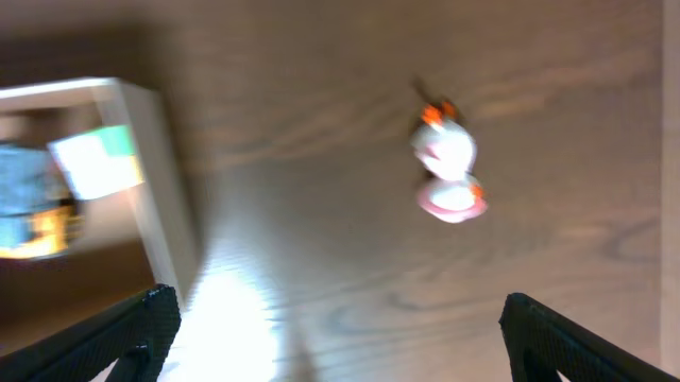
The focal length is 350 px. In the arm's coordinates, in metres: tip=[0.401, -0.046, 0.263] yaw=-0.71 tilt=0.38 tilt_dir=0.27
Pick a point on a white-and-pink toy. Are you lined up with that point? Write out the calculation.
White-and-pink toy: pixel (449, 196)
Spot straight below the gripper: (280, 192)
Offset right in the image ≈ 0.170 m
Offset up in the image ≈ -0.002 m
Image right, in the arm's axes = (cos(yaw), sin(yaw)) = (cos(-0.71), sin(-0.71)) = (0.758, -0.652)
Image up, in the arm's axes = (-sin(yaw), cos(yaw)) = (0.652, 0.758)
Move = offset right · image right + offset up · image up = 0.170 · (0.758, -0.652) + (-0.002) · (0.652, 0.758) = (0.128, -0.112) m
Goal = tip + move = (0.401, -0.046) + (0.128, -0.112) = (0.529, -0.158) m
Distance to move = √(0.128² + (-0.112)²) = 0.170 m
Lined up (within 0.02 m)? 0.170 ≥ 0.02, so no
